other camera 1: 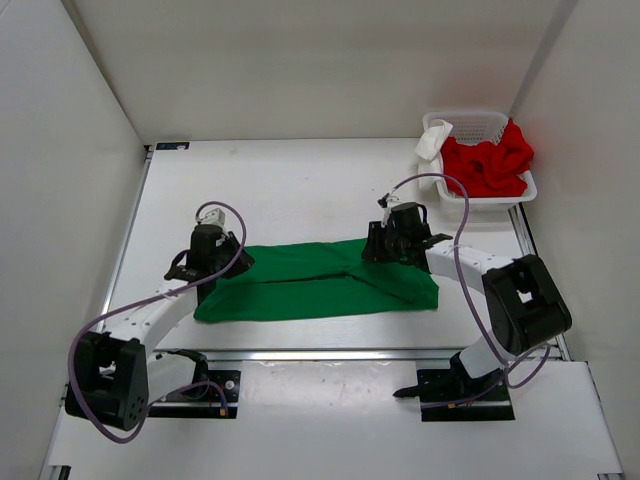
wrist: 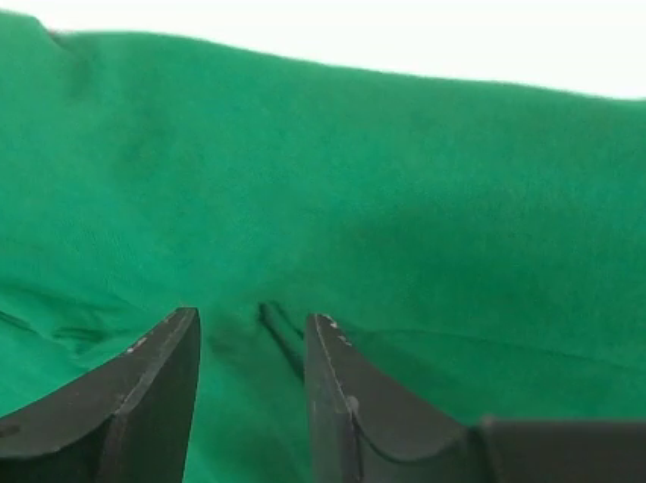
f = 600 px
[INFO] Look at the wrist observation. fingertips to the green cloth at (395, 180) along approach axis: 2.6 centimeters
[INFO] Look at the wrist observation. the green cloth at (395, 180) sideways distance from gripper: right 3.6 centimeters
